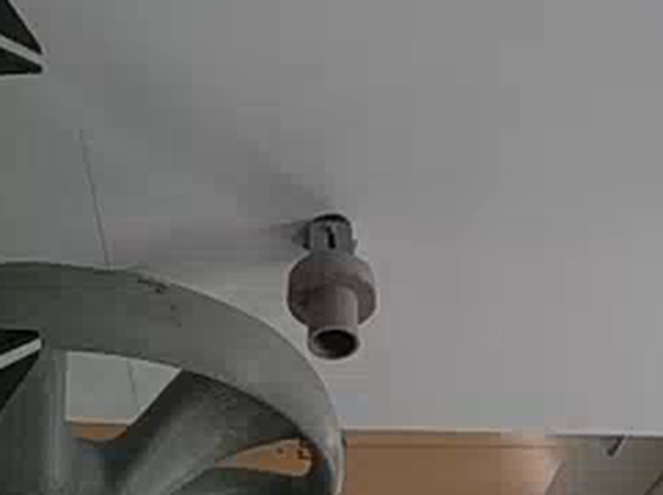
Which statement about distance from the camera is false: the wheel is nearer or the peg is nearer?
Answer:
the peg is nearer
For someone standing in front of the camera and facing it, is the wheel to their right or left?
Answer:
right
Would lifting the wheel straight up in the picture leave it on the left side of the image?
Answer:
yes
